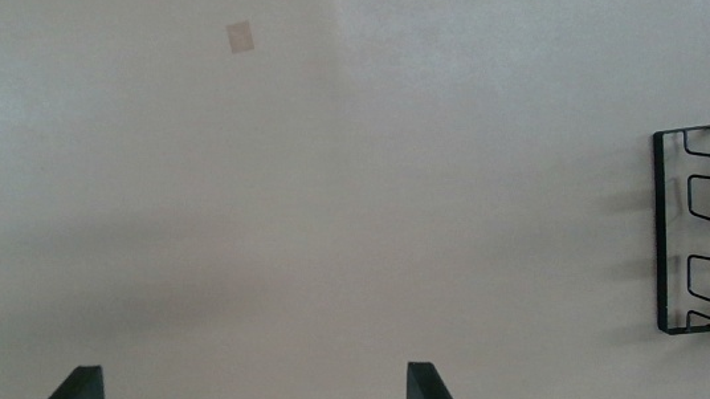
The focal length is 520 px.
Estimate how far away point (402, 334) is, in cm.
57.4
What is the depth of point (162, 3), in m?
0.529
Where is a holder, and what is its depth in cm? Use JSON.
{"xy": [682, 233], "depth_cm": 56.1}
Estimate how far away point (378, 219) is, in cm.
55.8
